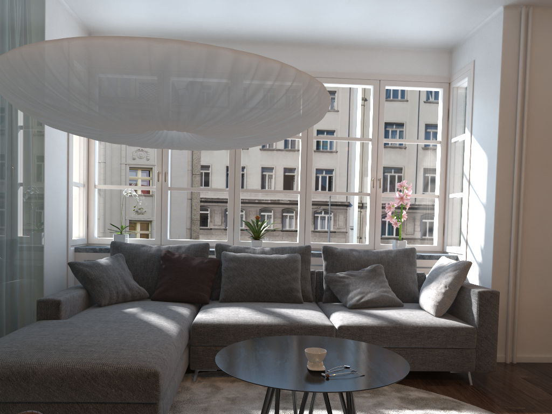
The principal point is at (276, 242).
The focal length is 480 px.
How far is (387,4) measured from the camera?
3.70m

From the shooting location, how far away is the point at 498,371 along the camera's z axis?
11.7 ft

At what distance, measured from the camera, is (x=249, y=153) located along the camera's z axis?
59725mm

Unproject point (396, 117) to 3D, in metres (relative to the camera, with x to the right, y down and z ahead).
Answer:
(13.37, -13.87, 52.88)

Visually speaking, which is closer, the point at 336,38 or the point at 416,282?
the point at 416,282

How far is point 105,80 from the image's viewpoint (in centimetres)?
160

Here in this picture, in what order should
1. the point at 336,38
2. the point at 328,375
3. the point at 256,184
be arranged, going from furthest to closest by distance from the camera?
the point at 256,184
the point at 336,38
the point at 328,375

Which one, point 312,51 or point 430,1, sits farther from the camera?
point 312,51

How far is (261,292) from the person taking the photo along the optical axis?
3.74m

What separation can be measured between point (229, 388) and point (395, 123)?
53663 mm

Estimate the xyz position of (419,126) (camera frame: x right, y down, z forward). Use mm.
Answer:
(15711, -12676, 52134)

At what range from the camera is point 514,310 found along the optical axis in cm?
381

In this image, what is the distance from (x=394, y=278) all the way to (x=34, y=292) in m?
2.78

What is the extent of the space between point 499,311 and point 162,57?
3.33 meters

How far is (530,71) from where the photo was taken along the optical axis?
373 centimetres

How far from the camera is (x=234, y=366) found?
1967 millimetres

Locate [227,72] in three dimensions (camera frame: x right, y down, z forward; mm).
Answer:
(-164, -574, 1606)

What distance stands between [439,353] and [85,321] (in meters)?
2.29

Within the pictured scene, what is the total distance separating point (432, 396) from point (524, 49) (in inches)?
108

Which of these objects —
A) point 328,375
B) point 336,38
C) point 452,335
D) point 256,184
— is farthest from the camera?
point 256,184

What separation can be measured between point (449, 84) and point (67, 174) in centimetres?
365

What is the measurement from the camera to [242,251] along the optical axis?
13.2 feet

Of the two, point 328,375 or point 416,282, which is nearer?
point 328,375
